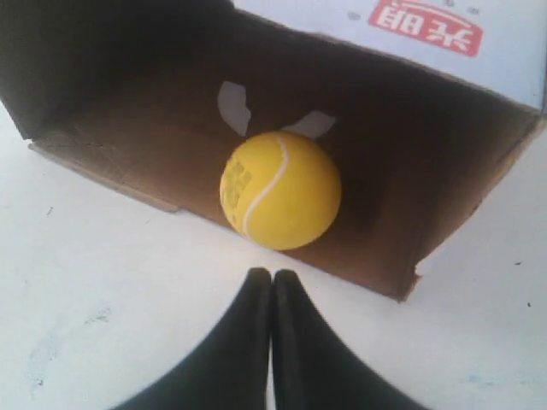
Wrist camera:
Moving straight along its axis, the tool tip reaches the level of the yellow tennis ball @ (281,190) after 2.0 in.
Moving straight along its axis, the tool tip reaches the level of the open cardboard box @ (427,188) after 4.3 in.
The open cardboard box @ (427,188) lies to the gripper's right.
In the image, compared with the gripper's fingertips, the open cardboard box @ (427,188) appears higher.
